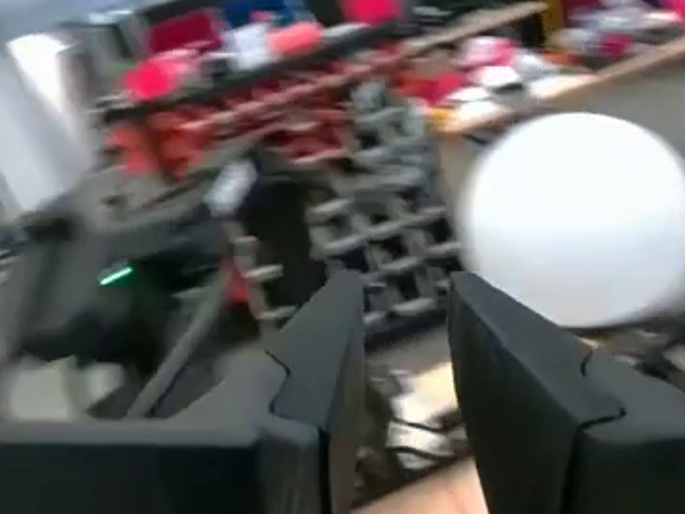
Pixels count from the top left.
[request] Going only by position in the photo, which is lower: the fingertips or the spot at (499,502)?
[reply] the spot at (499,502)
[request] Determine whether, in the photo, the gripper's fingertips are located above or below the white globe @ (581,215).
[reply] below
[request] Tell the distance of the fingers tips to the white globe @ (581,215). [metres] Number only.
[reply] 0.412
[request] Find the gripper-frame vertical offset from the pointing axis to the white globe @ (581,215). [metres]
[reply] down by 0.132
